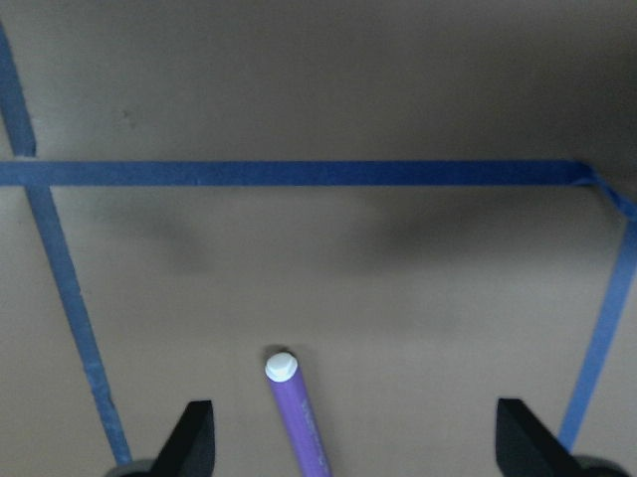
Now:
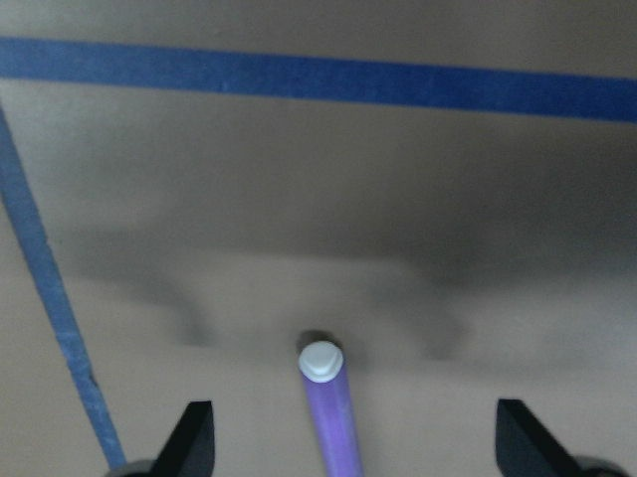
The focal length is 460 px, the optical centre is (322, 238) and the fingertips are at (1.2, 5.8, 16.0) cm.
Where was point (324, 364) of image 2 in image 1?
[283, 367]
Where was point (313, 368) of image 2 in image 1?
[275, 372]
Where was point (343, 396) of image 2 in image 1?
[302, 393]
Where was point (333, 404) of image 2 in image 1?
[295, 401]
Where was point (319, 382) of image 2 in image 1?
[281, 381]
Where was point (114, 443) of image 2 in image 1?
[127, 459]
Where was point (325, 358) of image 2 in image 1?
[284, 363]
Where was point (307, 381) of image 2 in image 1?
[272, 382]
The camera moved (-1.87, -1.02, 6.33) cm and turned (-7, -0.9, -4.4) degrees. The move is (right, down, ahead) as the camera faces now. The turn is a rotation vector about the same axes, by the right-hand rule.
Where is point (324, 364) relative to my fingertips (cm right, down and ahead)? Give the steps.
Same point in image 1: (283, 367)
Lens distortion: small
With the camera's turn undone = (283, 367) rotated by (7, 0.9, 4.4) degrees = (284, 305)
Shift in y = 305 − 364 = -59 px
Pixels from centre = 305 − 238 = 67 px
Depth = (focal length × move down − pixels from centre × move ahead) ÷ shift = (460 × (-1.02) − 67 × 6.33) ÷ (-59) = (-469.2 − 424.11) ÷ (-59) = -893.31 ÷ (-59) = 15.1 cm
Right of the camera = (x − centre x) × depth ÷ focal length = (324 − 322) × 15.1 ÷ 460 = 0.1 cm
Down from the camera = (y − centre y) × depth ÷ focal length = (364 − 238) × 15.1 ÷ 460 = 4.1 cm
Offset = (right, down, depth) − fingertips = (0.1, 4.1, 15.1) − (1.2, 5.8, 16.0) = (-1.1, -1.7, -0.9) cm
Would the fingertips close on that exact spot? maybe
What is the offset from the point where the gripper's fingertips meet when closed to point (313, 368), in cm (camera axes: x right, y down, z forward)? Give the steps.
Same point in image 1: (275, 372)
Lens distortion: small
With the camera's turn undone = (275, 372) rotated by (7, 0.9, 4.4) degrees = (276, 309)
Shift in y = 309 − 368 = -59 px
Pixels from centre = 309 − 238 = 71 px
Depth = (focal length × move down − pixels from centre × move ahead) ÷ shift = (460 × (-1.02) − 71 × 6.33) ÷ (-59) = (-469.2 − 449.43) ÷ (-59) = -918.63 ÷ (-59) = 15.6 cm
Right of the camera = (x − centre x) × depth ÷ focal length = (313 − 322) × 15.6 ÷ 460 = -0.3 cm
Down from the camera = (y − centre y) × depth ÷ focal length = (368 − 238) × 15.6 ÷ 460 = 4.4 cm
Offset = (right, down, depth) − fingertips = (-0.3, 4.4, 15.6) − (1.2, 5.8, 16.0) = (-1.5, -1.4, -0.4) cm
Would the fingertips close on that exact spot? maybe
